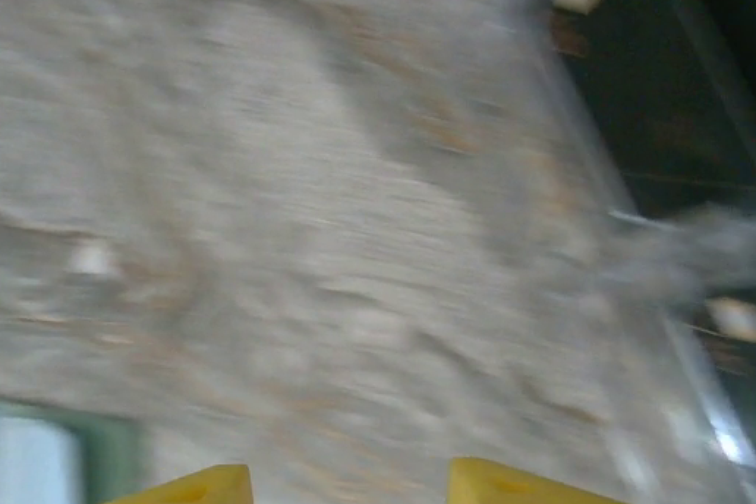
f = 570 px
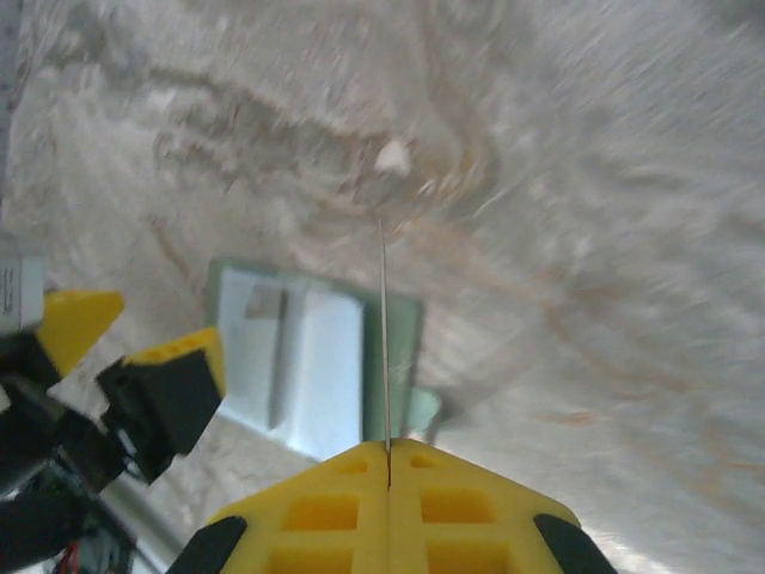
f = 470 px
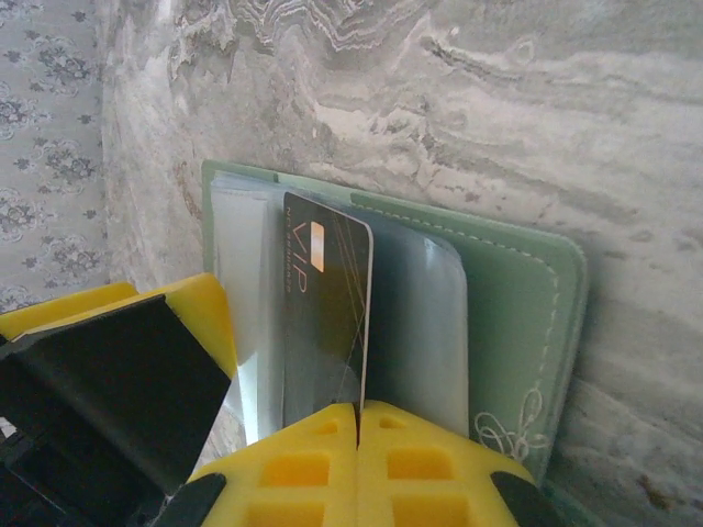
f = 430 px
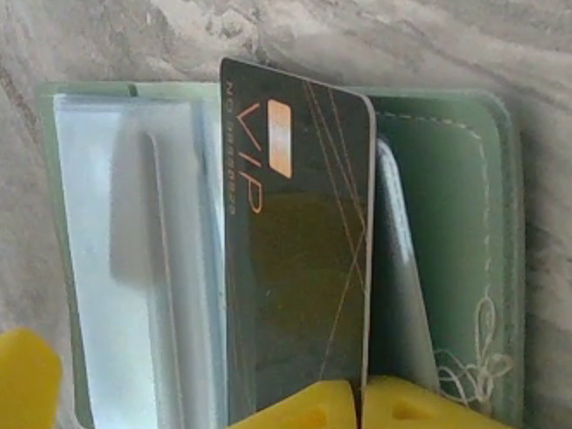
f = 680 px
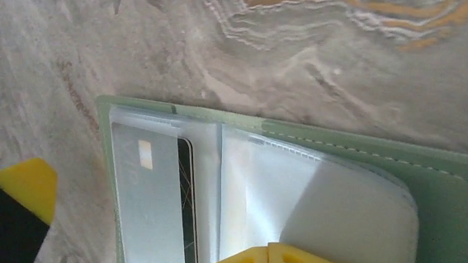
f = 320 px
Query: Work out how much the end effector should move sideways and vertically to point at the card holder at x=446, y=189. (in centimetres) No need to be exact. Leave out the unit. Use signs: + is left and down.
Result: [-4, -3]
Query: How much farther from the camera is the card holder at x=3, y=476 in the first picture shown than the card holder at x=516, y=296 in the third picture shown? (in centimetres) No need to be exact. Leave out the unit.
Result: 19
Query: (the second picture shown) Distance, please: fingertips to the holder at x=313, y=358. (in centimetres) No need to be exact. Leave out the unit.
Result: 17
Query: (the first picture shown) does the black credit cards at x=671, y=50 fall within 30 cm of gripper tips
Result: yes
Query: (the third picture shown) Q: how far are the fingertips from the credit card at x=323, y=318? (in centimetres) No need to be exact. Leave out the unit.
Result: 3
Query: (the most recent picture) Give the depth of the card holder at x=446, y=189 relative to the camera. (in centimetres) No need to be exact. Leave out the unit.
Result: 7
